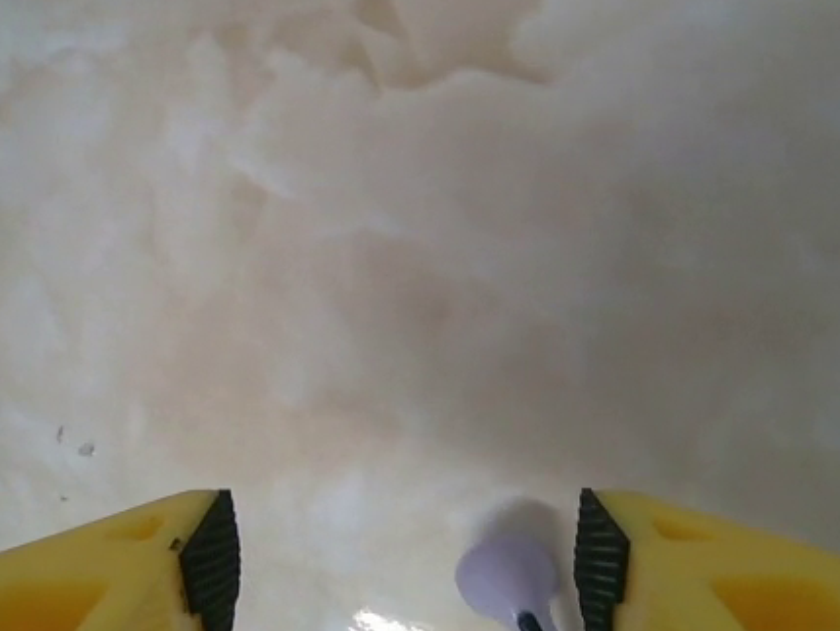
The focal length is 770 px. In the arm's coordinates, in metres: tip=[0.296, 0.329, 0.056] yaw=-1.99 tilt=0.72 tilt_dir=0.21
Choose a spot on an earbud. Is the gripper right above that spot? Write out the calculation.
Earbud: pixel (506, 577)
Where the gripper would land: (530, 465)
Offset right in the picture ~ -0.004 m
Offset up in the picture ~ -0.019 m
Picture right, in the arm's axes = (cos(yaw), sin(yaw)) = (cos(-1.99), sin(-1.99)) = (-0.407, -0.913)
Picture up, in the arm's axes = (-sin(yaw), cos(yaw)) = (0.913, -0.407)
Move = offset right * picture right + offset up * picture up = -0.004 * (-0.407, -0.913) + (-0.019) * (0.913, -0.407) = (-0.016, 0.011) m
New position = tip + move = (0.296, 0.329) + (-0.016, 0.011) = (0.280, 0.340) m
Length of the move = sqrt((-0.016)**2 + 0.011**2) = 0.019 m
Lined up (within 0.02 m)? 0.019 < 0.02, so yes
